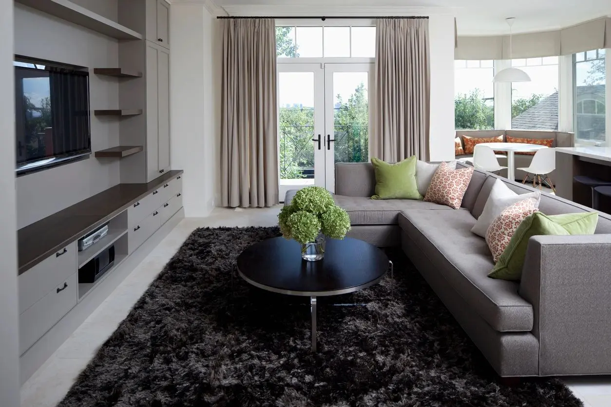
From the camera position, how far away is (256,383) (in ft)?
7.59

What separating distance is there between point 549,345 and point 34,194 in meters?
3.02

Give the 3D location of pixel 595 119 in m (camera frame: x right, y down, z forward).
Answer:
(4.41, -1.28, 7.96)

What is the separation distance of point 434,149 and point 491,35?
3.05 meters

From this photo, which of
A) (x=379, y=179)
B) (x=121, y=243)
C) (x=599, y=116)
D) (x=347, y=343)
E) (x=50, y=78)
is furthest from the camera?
(x=599, y=116)

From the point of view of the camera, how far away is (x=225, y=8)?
6398 mm

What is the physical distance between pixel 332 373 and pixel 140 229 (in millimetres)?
2482

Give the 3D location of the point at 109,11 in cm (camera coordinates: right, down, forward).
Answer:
(-174, -170, 465)

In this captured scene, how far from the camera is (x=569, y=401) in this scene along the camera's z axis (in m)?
2.12

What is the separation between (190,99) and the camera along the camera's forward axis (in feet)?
19.8

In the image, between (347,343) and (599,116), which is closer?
(347,343)

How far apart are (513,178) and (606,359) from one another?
18.6ft

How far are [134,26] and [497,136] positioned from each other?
6211 millimetres

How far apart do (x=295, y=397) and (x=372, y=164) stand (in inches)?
131

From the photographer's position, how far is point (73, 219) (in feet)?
11.1

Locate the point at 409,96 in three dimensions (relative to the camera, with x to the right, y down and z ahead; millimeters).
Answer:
(1308, -1357, 6617)

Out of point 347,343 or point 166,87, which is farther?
point 166,87

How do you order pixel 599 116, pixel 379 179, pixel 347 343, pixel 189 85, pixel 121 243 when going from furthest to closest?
1. pixel 599 116
2. pixel 189 85
3. pixel 379 179
4. pixel 121 243
5. pixel 347 343

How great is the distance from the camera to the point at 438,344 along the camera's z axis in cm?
266

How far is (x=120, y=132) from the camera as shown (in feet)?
16.4

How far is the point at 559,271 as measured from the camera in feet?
7.16

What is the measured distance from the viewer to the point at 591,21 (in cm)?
755

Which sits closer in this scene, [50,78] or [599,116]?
[50,78]
